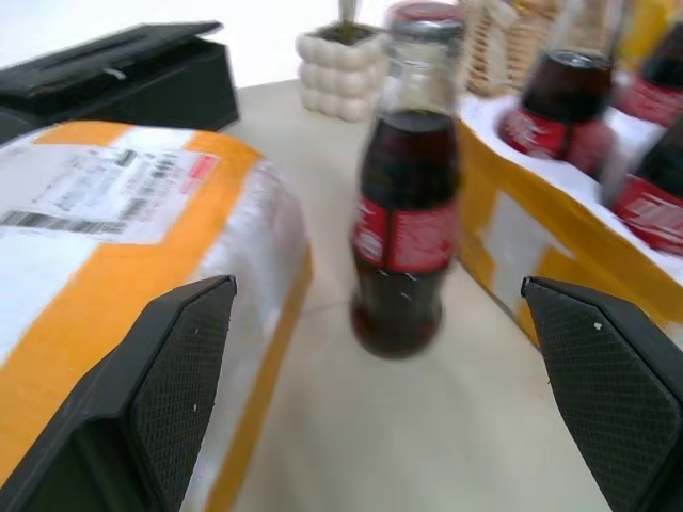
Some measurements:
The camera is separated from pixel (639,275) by 16.9 cm.
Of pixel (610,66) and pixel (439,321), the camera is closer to pixel (610,66).
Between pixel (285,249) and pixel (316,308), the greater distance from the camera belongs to pixel (316,308).
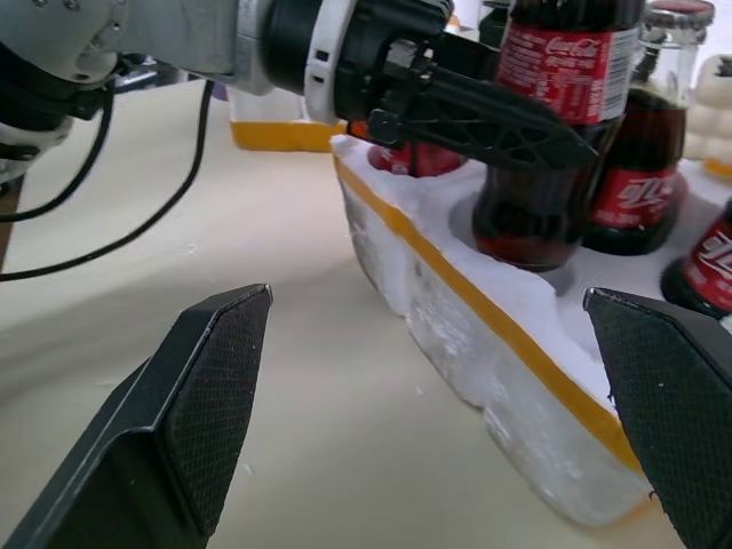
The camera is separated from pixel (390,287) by 29.5 cm.
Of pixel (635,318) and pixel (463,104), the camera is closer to pixel (635,318).
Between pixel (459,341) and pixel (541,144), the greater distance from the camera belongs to pixel (459,341).
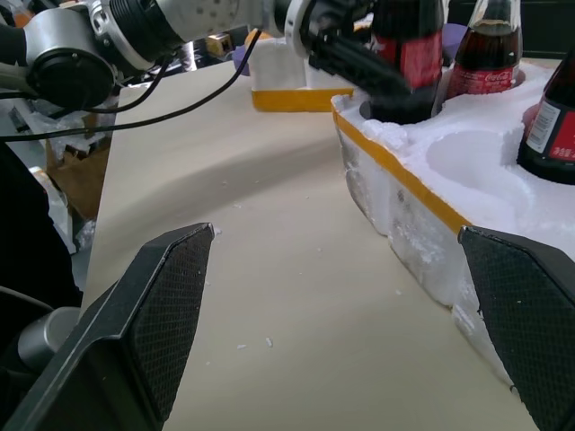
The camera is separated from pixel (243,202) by 39.2 cm.
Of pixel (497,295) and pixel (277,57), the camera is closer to pixel (497,295).
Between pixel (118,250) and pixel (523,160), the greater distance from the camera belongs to pixel (118,250).
